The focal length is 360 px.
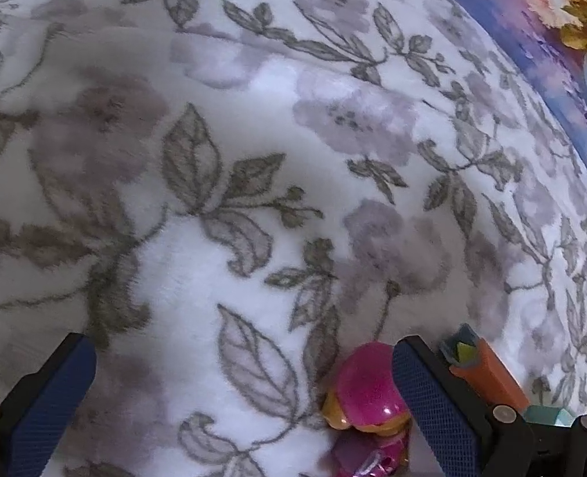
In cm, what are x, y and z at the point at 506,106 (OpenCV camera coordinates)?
(19.0, -11.1, 25.7)

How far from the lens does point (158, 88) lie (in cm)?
14.6

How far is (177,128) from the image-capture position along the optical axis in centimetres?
14.7

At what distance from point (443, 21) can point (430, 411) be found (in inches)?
12.02

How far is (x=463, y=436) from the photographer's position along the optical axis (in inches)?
2.74

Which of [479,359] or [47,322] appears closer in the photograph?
[47,322]

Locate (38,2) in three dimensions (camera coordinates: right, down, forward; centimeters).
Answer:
(-13.9, -13.7, 13.0)

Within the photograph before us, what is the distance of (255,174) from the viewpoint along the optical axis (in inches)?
6.16

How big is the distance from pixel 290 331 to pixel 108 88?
136 millimetres

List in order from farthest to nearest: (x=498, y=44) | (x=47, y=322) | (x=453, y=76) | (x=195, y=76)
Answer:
(x=498, y=44) → (x=453, y=76) → (x=195, y=76) → (x=47, y=322)

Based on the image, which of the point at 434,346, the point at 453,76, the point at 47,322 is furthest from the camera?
the point at 453,76

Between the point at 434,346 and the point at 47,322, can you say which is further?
the point at 434,346

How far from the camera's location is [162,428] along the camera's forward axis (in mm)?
120

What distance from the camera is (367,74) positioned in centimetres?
19.8

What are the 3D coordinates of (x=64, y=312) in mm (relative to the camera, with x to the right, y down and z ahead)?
(-87, 29, 114)

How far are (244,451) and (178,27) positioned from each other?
21.0cm

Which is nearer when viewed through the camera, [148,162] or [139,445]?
[139,445]

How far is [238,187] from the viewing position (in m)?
0.15

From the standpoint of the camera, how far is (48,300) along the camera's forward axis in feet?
0.37

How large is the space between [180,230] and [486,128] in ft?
0.75

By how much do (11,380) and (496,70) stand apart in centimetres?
40.6

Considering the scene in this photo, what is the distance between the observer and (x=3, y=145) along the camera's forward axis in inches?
4.48

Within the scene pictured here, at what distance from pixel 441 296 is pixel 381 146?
0.09 m
